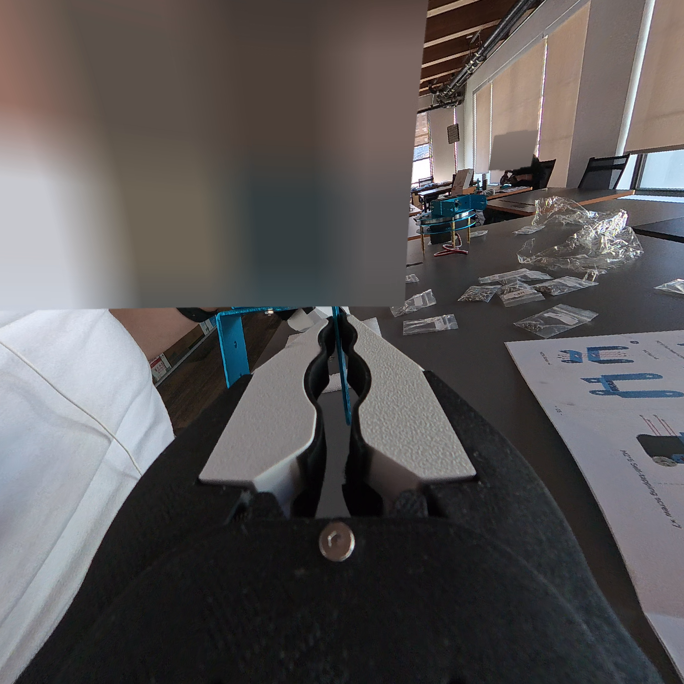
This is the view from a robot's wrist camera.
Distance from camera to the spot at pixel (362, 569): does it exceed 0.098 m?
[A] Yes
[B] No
B
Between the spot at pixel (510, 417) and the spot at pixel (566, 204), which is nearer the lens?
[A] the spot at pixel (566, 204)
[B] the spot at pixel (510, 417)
B
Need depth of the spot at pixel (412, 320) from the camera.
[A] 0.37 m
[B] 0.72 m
A
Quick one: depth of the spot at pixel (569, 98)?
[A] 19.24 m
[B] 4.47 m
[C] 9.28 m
B
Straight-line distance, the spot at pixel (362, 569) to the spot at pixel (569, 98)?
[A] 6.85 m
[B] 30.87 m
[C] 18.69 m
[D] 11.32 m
A
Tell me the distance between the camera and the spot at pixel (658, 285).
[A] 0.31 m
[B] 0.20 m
A
